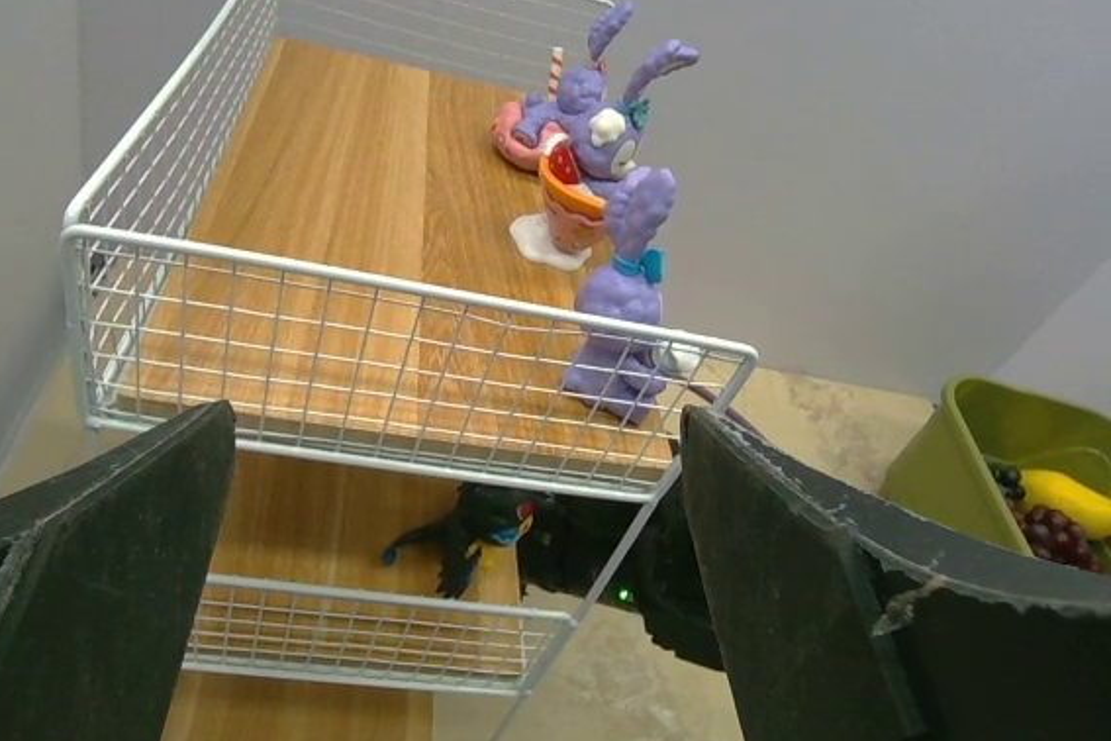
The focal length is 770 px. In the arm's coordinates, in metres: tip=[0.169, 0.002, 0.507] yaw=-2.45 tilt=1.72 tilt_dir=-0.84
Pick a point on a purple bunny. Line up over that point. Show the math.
Purple bunny: pixel (637, 202)
Spot straight below the gripper: (375, 634)
Gap right in the image ≈ 0.059 m
Gap up in the image ≈ 0.113 m
Image right, in the arm's axes = (cos(yaw), sin(yaw)) = (cos(-2.45), sin(-2.45)) = (-0.770, -0.638)
Image up, in the arm's axes = (-sin(yaw), cos(yaw)) = (0.638, -0.770)
Move = gap right * image right + gap up * image up = 0.059 * (-0.770, -0.638) + 0.113 * (0.638, -0.770) = (0.027, -0.125) m
Goal = tip + move = (0.169, 0.002) + (0.027, -0.125) = (0.196, -0.123) m
Length of the move = sqrt(0.027^2 + (-0.125)^2) = 0.128 m
Lined up before moving (within 0.02 m)? 0.128 >= 0.02, so no
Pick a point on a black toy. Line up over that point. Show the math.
Black toy: pixel (490, 516)
Spot straight below the gripper: (375, 634)
Gap right in the image ≈ 0.065 m
Gap up in the image ≈ 0.127 m
Image right, in the arm's axes = (cos(yaw), sin(yaw)) = (cos(-2.45), sin(-2.45)) = (-0.770, -0.638)
Image up, in the arm's axes = (-sin(yaw), cos(yaw)) = (0.638, -0.770)
Move = gap right * image right + gap up * image up = 0.065 * (-0.770, -0.638) + 0.127 * (0.638, -0.770) = (0.031, -0.139) m
Goal = tip + move = (0.169, 0.002) + (0.031, -0.139) = (0.200, -0.137) m
Length of the move = sqrt(0.031^2 + (-0.139)^2) = 0.142 m
Lined up before moving (within 0.02 m)? 0.142 >= 0.02, so no
